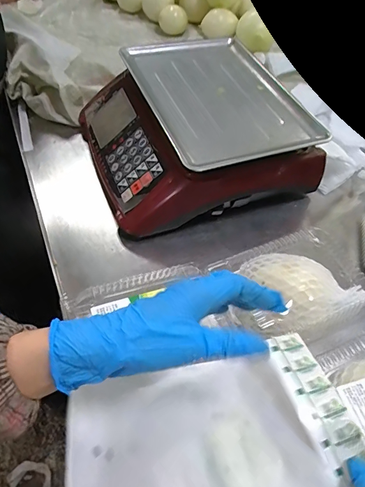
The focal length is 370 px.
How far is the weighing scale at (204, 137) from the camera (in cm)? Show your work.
Edges: (103, 192), (329, 131)
Actual size ≈ 40.5 cm
Apparent size = √((329 − 103)² + (192 − 131)²) = 234 px
Depth = focal length × actual size / apparent size = 370 × 40.5 / 234 = 64.0 cm
